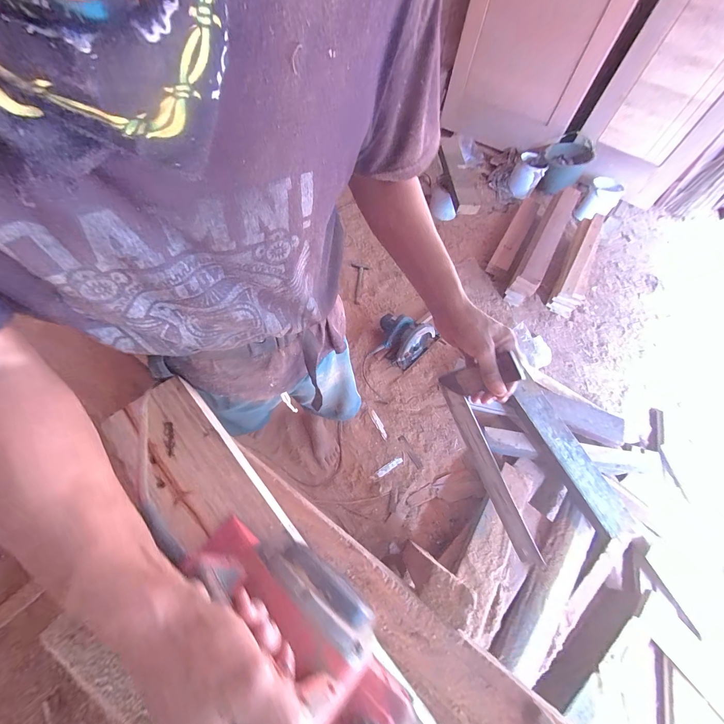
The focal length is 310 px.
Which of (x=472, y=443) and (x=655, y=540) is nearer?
(x=472, y=443)

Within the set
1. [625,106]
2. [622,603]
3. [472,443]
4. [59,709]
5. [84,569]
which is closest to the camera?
[84,569]

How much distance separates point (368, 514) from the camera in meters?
1.074

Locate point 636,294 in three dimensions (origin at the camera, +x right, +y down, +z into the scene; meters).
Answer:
(1.331, -0.329, 1.479)

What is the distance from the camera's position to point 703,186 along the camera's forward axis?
1.536 meters

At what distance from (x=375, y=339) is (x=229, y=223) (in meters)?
1.200

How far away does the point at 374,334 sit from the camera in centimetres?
139.9

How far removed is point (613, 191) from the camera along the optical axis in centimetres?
141.5

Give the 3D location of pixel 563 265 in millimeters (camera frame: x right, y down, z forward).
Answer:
(991, -473, 1498)

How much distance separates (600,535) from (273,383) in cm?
103.8

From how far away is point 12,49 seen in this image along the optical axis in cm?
9.2

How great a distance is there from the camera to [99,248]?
6.94 inches

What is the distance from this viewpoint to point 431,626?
393 millimetres

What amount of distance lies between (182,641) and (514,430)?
1.184 meters

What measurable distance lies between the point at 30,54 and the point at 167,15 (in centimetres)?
4.4

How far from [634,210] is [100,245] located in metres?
2.204

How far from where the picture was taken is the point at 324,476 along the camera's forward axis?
3.830 feet

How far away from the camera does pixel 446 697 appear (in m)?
0.363

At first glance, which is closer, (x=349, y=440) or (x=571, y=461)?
(x=571, y=461)

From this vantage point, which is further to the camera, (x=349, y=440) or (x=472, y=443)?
(x=349, y=440)

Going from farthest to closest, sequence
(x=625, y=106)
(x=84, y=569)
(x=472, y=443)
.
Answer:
(x=625, y=106), (x=472, y=443), (x=84, y=569)

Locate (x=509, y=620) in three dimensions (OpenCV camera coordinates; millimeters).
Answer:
(409, 717, 844)

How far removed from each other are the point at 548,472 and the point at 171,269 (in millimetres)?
1241
